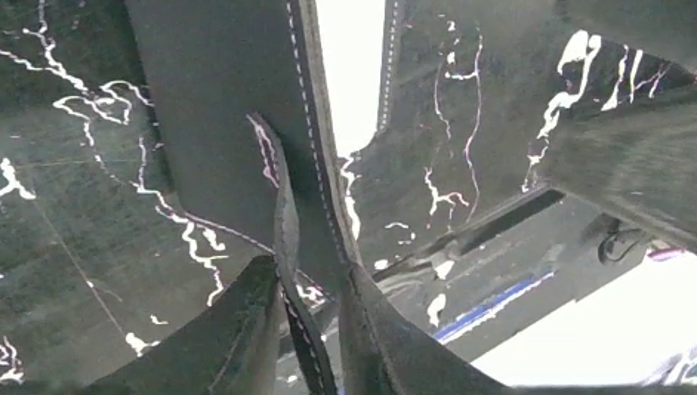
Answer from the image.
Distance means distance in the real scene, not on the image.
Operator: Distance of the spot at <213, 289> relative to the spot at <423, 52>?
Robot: ~12.1cm
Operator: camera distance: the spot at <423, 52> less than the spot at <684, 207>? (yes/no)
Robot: no
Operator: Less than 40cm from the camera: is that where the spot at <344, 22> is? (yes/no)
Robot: yes
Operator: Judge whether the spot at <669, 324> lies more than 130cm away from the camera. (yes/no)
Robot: no
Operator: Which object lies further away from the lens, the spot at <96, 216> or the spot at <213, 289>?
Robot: the spot at <213, 289>
